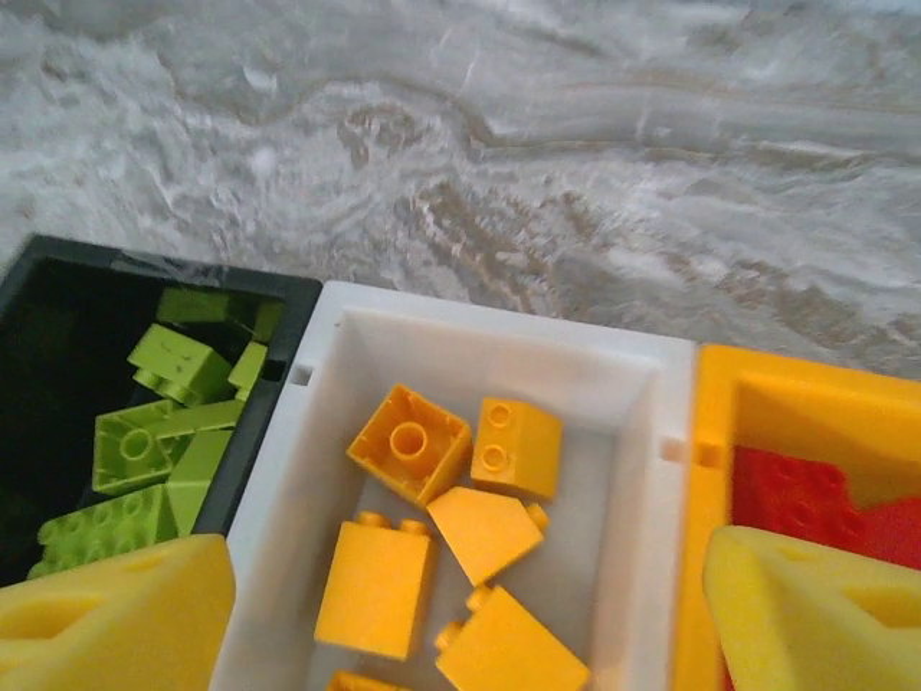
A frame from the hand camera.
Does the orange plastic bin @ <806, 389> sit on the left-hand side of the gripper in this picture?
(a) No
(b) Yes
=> a
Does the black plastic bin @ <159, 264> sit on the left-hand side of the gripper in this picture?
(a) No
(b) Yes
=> b
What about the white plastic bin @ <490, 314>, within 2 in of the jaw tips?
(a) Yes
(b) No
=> b
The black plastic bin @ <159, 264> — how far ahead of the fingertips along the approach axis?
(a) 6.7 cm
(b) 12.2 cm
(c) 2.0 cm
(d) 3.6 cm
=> b
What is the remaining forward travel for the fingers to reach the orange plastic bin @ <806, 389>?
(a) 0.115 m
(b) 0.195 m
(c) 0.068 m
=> c
